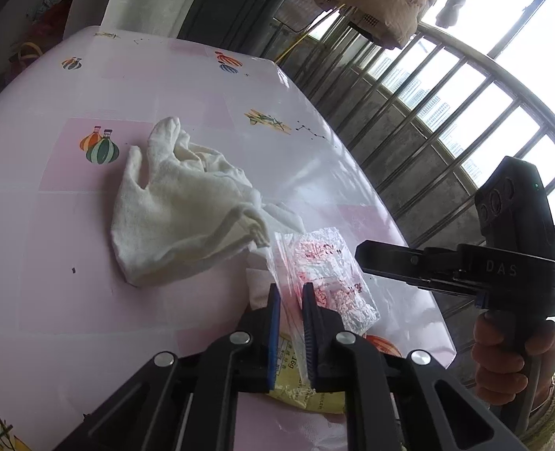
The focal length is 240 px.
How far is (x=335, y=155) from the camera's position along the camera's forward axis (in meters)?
0.357

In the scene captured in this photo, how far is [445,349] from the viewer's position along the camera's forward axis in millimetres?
216

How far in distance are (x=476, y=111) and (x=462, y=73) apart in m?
0.194

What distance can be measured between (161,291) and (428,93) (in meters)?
1.096

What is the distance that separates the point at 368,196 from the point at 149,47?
487 mm

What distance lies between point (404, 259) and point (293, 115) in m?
0.326

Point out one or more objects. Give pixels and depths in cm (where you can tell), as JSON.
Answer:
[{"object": "metal railing", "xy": [481, 139], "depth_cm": 58.3}, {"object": "white cloth glove", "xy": [177, 213], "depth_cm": 15.5}, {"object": "pink table", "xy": [70, 284]}, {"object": "clear plastic bag", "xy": [327, 272]}, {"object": "yellow snack wrapper", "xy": [303, 393], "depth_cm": 11.7}]

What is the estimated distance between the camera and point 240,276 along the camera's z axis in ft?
0.532

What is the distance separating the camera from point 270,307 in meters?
0.097

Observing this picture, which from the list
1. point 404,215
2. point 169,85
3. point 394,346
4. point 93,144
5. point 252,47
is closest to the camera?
point 93,144

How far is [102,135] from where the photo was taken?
0.166 metres

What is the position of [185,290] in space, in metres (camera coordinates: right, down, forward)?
(-0.056, 0.039, 0.136)

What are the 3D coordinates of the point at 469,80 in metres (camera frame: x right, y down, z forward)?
(0.747, -0.589, 0.602)

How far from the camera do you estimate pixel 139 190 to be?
13.5 centimetres

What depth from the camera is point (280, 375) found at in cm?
11.9

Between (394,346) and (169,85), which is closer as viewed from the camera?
(394,346)

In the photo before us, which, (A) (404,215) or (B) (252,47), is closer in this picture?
(B) (252,47)

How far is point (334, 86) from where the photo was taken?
4.186 feet
